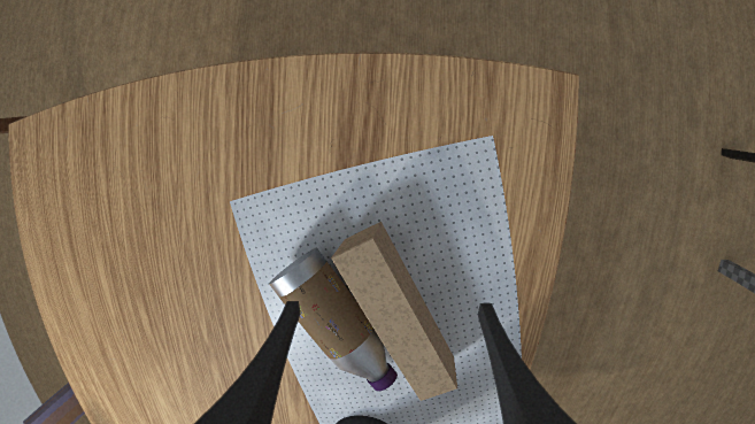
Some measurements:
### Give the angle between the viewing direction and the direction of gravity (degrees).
about 14°

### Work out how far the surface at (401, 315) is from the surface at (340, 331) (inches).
about 2 inches

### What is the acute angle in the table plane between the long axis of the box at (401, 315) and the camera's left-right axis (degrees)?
about 62°

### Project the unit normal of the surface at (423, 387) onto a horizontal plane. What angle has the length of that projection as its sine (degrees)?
about 0°

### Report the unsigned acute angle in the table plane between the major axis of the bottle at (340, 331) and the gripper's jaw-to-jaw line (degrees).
about 55°

